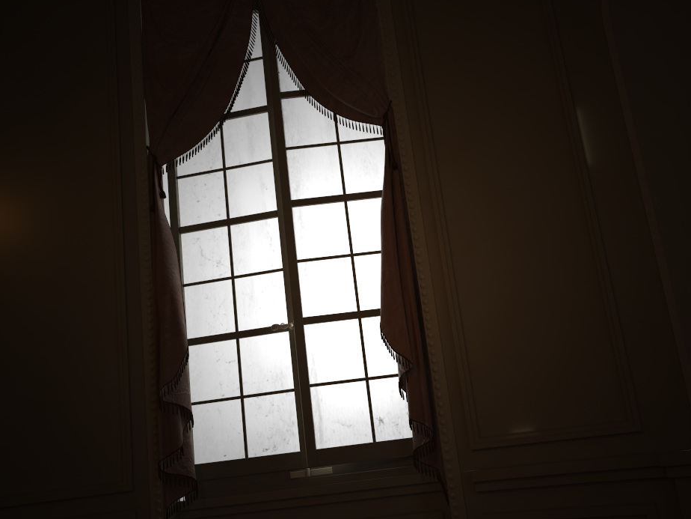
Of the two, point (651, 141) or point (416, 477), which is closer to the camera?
point (651, 141)

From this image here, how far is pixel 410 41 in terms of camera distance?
3324 mm

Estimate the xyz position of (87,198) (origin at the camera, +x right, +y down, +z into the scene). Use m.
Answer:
(-1.31, -0.31, 3.43)

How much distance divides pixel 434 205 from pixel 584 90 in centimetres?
81

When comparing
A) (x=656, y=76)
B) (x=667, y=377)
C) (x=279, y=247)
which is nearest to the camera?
(x=667, y=377)

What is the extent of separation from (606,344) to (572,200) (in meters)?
0.62

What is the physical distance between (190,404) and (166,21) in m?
2.08

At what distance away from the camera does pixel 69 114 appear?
11.6 ft

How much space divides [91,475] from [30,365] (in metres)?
0.60

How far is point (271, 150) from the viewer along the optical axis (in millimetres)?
3680

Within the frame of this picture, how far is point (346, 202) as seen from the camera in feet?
11.3

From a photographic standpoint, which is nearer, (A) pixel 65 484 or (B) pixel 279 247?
(A) pixel 65 484

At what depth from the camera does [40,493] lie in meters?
2.99

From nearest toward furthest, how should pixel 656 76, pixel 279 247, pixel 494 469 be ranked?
pixel 494 469 < pixel 656 76 < pixel 279 247

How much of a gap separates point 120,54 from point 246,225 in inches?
45.2

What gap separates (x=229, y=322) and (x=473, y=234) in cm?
135

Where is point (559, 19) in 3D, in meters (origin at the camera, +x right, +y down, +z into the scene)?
(0.95, -1.07, 2.97)

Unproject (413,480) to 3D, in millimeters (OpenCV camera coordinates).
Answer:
(320, 1033, 3058)

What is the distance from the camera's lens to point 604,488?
2.53m

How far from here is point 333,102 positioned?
346cm

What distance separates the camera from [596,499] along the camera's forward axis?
2.54 m

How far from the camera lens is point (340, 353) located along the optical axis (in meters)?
3.24

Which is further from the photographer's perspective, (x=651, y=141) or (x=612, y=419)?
(x=651, y=141)
